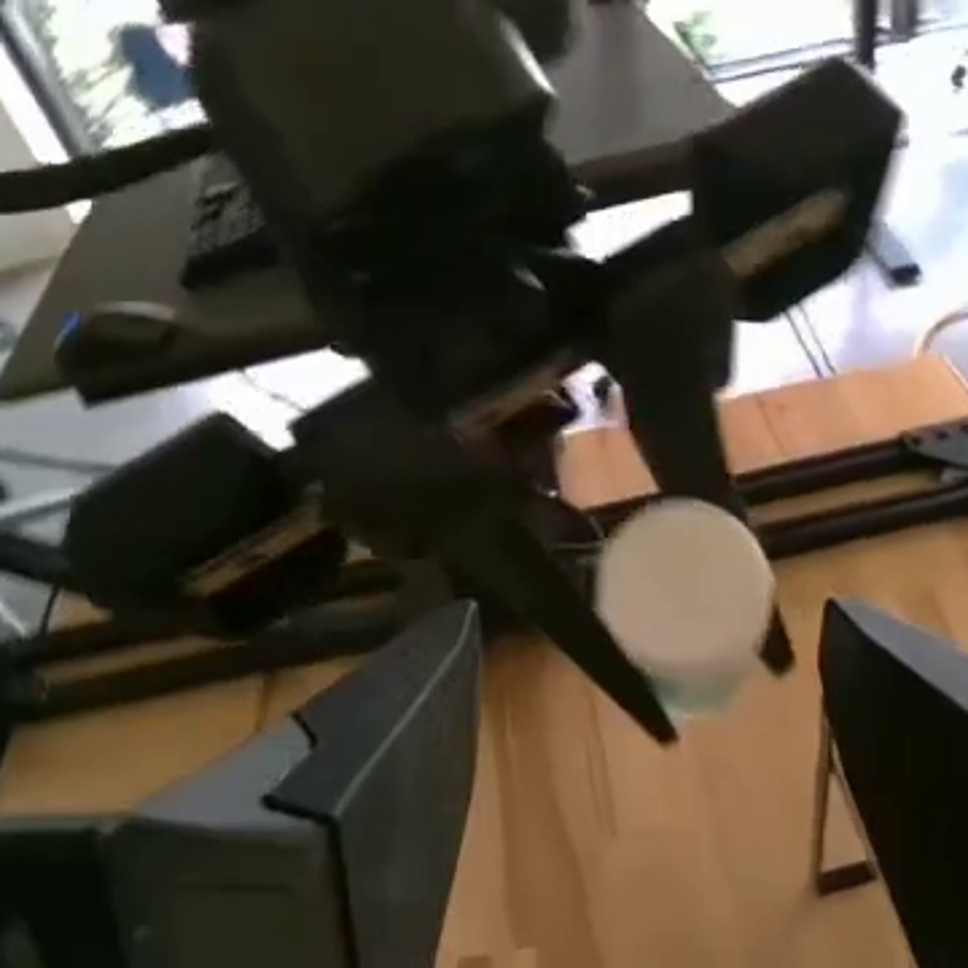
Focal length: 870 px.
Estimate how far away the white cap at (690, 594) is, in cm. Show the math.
Real size ≈ 2.9 cm
Edge pixels: (629, 519), (749, 667)
Size in the image = √((749 - 629)² + (667 - 519)²) = 191 px
Depth = focal length · real size / size in the image = 870 · 2.9 / 191 = 13.2 cm
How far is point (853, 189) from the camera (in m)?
0.20
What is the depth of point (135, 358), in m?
0.82
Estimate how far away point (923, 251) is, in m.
2.31
